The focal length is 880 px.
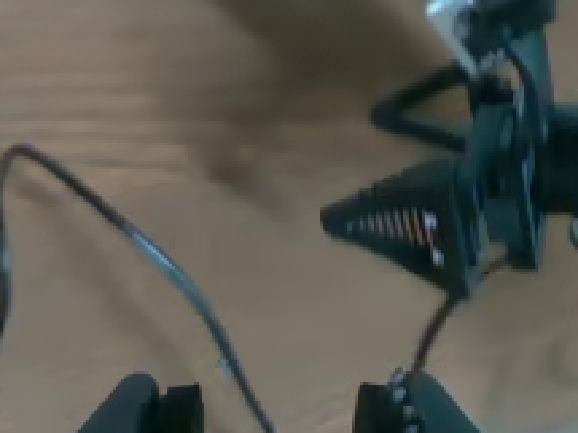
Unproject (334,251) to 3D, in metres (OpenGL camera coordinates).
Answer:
(0.029, -0.021, -0.569)

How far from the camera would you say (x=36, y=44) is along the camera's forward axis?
47.6 centimetres

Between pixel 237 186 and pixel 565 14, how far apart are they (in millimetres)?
498

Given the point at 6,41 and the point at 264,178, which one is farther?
the point at 264,178

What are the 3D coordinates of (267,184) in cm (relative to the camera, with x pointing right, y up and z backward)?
(-1.3, 2.1, -55.0)

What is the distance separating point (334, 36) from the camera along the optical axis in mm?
637

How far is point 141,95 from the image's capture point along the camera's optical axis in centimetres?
51.0

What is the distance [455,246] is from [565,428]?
326mm

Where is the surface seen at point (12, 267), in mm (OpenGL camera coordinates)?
(-135, -24, -429)

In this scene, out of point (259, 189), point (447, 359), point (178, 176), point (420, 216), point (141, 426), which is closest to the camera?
point (141, 426)

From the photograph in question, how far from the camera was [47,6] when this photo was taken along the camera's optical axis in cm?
48.8

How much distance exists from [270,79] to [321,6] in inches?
3.64

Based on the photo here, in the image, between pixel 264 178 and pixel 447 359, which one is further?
pixel 447 359

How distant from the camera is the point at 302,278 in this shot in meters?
0.54

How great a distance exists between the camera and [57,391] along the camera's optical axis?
426 millimetres

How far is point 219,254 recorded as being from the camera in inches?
20.12

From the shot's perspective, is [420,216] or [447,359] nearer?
[420,216]

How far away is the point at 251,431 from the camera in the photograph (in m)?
0.49

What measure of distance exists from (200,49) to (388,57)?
17.9 cm

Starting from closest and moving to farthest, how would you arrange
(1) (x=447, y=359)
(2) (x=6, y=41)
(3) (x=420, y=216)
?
(3) (x=420, y=216), (2) (x=6, y=41), (1) (x=447, y=359)

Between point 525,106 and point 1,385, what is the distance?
27.2 cm

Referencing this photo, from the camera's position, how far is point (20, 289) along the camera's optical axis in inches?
16.90

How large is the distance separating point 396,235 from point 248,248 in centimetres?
13.1
